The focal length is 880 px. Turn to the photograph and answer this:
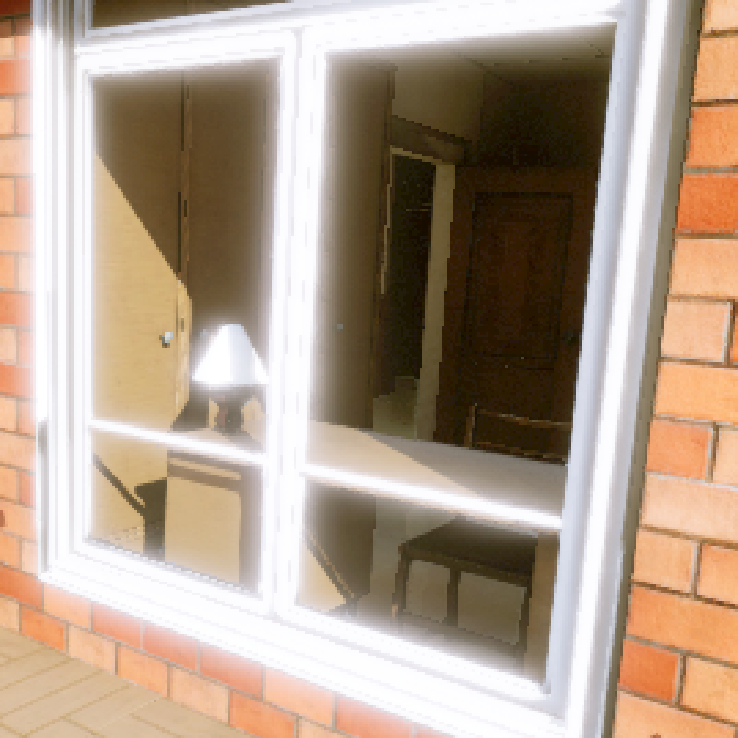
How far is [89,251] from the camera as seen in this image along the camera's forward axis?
9.29 feet

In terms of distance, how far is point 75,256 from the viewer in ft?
9.37

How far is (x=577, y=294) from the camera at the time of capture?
19.7ft

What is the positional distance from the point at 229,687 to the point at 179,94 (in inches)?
85.1

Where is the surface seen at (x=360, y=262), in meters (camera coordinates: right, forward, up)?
(-0.05, 4.58, 0.53)

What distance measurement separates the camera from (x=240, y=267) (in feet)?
12.4

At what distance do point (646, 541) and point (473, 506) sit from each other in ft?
1.41

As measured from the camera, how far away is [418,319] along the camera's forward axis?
448 inches

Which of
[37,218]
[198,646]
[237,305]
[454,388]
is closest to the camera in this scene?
[198,646]

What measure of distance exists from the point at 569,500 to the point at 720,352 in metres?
0.47

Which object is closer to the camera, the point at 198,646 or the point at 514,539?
the point at 198,646

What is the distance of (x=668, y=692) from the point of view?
6.24 feet

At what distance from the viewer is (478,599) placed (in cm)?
379

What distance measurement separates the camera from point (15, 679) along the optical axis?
277 cm

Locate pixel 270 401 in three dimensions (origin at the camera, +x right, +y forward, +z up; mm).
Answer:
(-286, 2479, -103)

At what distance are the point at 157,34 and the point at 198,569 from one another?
65.6 inches

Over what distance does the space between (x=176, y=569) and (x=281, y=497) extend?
51 centimetres

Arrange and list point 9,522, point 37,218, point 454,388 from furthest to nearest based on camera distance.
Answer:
point 454,388, point 9,522, point 37,218

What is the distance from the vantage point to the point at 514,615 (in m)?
3.63

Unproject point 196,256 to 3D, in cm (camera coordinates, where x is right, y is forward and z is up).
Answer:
(-70, 353, 44)

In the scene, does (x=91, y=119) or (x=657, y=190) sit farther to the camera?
(x=91, y=119)

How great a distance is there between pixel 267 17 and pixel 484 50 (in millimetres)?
3816
